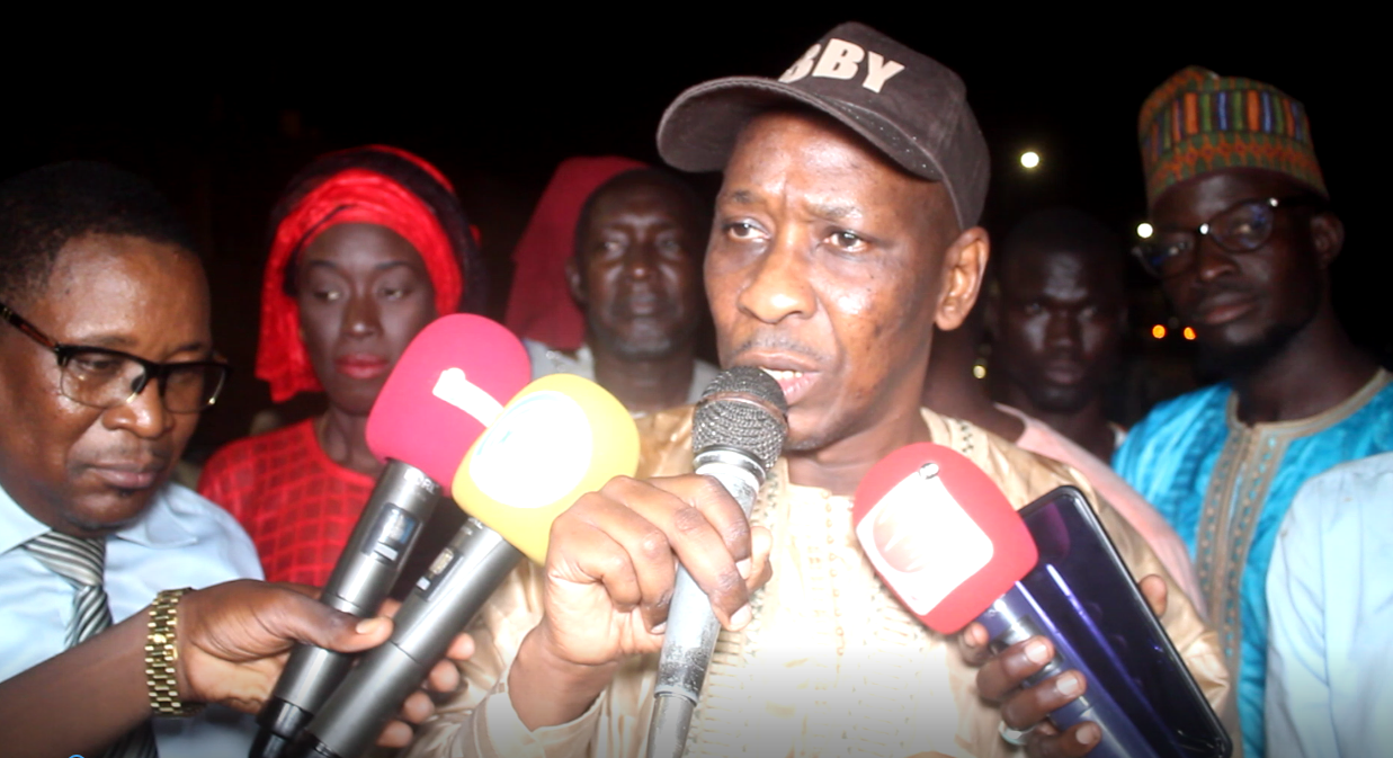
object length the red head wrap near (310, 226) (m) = 0.274
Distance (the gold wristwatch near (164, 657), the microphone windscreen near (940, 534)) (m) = 0.439
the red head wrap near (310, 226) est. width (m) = 0.192
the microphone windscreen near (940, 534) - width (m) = 0.093
